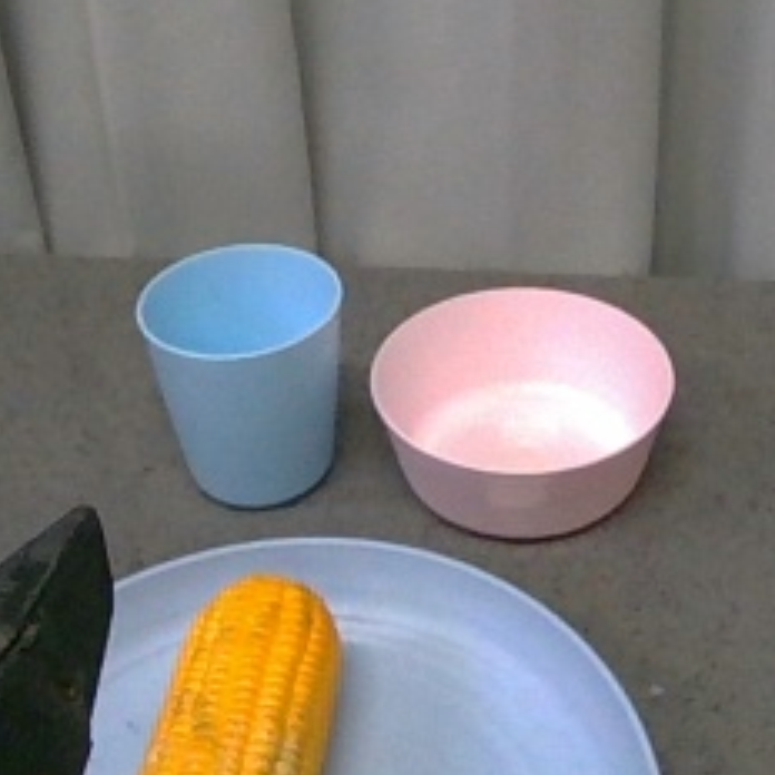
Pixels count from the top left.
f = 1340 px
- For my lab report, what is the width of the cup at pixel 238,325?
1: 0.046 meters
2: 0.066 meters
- 2
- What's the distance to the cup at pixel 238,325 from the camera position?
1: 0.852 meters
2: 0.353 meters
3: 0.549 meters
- 3
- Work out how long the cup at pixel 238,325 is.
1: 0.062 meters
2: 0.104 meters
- 2
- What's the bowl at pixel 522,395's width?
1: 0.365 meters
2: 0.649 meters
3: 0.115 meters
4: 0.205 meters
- 3
